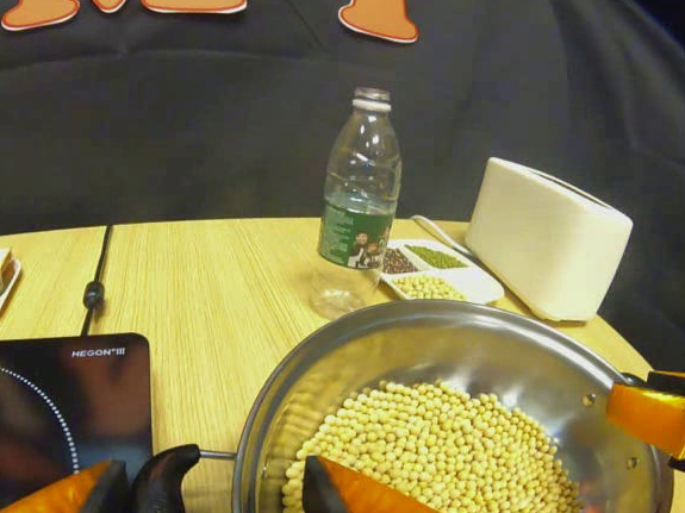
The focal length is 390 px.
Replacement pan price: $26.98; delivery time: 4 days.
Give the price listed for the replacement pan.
$26.98
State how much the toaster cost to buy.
Can't tell from the photo.
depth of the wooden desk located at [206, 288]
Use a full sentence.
The camera sees the wooden desk located at [206, 288] at a depth of 37.8 centimetres.
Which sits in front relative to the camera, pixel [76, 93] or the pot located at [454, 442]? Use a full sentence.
Of pixel [76, 93] and the pot located at [454, 442], the shallower in depth is the pot located at [454, 442].
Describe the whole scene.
A wide metal pan holding pale yellow beans sits at the front of a light wooden table. Around it are a clear plastic bottle, a white divided dish of beans and seeds, a white toaster and a black cooktop. A dark cloth backdrop hangs behind the table, and orange-tipped gripper parts show at the edges.
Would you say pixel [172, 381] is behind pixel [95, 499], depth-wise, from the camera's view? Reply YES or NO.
YES
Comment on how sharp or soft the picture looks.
The picture is a little soft and grainy, but the main objects are still easy to make out.
